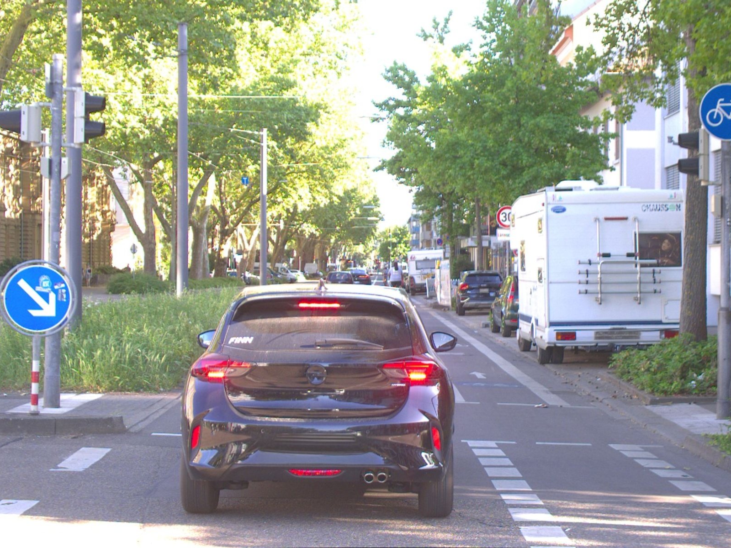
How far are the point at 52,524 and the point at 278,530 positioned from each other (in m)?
1.39

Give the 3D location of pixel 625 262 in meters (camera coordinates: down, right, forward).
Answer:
(-0.17, 4.00, 23.99)

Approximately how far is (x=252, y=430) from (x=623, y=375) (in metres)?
16.1

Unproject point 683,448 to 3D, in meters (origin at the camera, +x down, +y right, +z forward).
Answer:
(1.65, 3.04, 14.91)

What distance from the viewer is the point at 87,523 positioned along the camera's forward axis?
9558 mm

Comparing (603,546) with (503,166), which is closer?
(603,546)

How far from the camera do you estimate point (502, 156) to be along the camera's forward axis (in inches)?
1645

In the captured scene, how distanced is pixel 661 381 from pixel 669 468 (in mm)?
6539

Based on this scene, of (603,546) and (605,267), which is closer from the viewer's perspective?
(603,546)

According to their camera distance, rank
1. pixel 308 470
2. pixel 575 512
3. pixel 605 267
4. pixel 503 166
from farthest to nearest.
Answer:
pixel 503 166, pixel 605 267, pixel 575 512, pixel 308 470

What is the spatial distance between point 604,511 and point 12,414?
768 cm

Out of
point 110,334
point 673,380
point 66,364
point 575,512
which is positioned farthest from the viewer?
point 110,334

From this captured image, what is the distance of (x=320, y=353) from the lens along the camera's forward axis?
29.5ft

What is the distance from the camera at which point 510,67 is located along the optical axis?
4220 cm

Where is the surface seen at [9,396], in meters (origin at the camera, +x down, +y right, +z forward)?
(1.42, -4.15, 18.31)

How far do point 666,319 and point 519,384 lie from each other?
287 centimetres

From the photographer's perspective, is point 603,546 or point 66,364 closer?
point 603,546

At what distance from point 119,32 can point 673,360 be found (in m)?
30.8

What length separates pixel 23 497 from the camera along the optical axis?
1063 centimetres

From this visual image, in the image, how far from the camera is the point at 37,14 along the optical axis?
46196 mm

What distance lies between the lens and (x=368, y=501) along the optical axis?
30.7 feet

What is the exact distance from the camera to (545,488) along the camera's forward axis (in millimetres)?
11604

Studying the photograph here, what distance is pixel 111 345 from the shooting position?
1984cm
